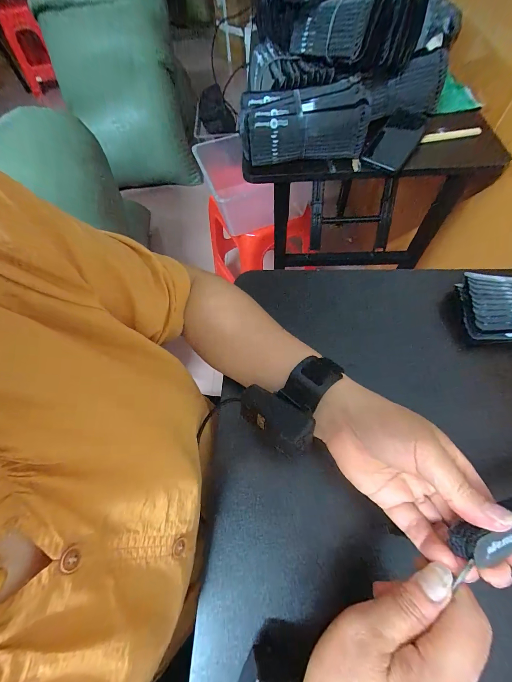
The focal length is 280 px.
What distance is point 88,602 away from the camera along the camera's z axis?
16.8 cm

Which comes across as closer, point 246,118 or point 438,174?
point 246,118

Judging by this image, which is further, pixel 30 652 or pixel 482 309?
pixel 482 309

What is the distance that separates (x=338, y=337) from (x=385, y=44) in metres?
0.511

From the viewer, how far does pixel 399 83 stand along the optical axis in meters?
0.517

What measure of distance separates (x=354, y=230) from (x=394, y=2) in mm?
363

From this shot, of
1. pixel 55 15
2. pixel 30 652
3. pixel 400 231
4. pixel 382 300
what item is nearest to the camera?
pixel 30 652

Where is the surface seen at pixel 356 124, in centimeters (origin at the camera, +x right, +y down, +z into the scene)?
(16.8, -36.3, 46.4)

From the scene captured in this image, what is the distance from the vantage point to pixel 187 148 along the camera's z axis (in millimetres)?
1508

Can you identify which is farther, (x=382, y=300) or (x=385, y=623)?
(x=382, y=300)

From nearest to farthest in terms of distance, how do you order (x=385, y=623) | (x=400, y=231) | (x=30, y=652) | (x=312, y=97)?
(x=30, y=652) < (x=385, y=623) < (x=312, y=97) < (x=400, y=231)

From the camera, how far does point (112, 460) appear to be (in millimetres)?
190

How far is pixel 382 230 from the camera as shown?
67.7cm

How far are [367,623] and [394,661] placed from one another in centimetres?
1.8

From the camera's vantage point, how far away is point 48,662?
0.142 metres

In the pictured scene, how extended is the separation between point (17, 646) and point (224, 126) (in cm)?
138.2

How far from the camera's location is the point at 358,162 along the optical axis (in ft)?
1.666

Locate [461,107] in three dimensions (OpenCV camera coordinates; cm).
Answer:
(43.0, -48.9, 57.8)

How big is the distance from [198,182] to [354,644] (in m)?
1.763

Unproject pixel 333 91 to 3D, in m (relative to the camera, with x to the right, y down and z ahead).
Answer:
(0.126, -0.405, 0.449)

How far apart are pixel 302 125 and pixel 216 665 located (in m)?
0.700

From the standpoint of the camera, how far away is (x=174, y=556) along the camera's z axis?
0.215m

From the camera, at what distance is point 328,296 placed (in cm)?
41.7
